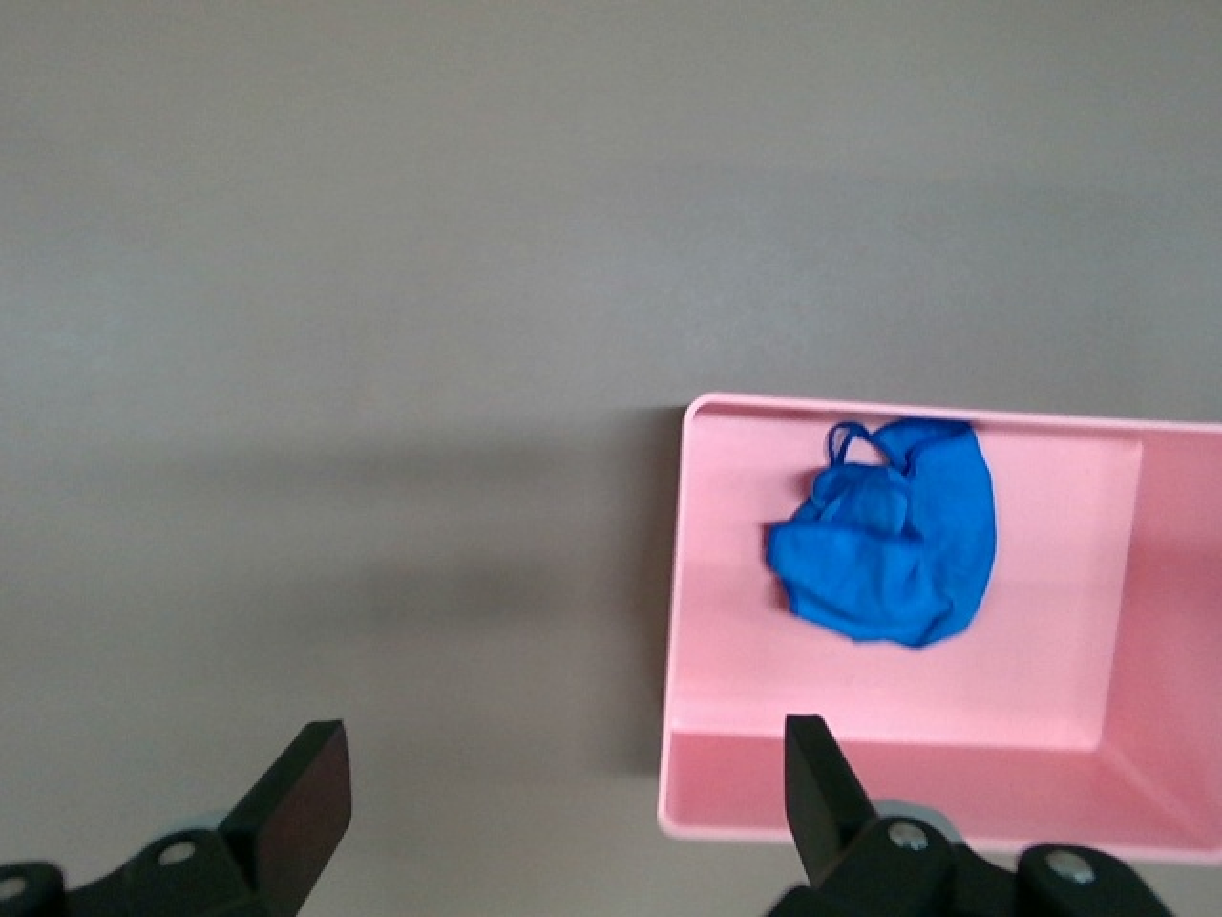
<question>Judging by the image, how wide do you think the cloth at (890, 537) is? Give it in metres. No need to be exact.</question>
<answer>Roughly 0.15 metres.</answer>
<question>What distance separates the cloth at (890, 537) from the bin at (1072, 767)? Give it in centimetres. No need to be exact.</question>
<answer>Roughly 22 centimetres.</answer>
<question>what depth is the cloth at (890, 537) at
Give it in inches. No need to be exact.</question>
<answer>Roughly 17 inches.</answer>
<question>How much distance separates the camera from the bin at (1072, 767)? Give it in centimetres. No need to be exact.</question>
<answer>Roughly 49 centimetres.</answer>
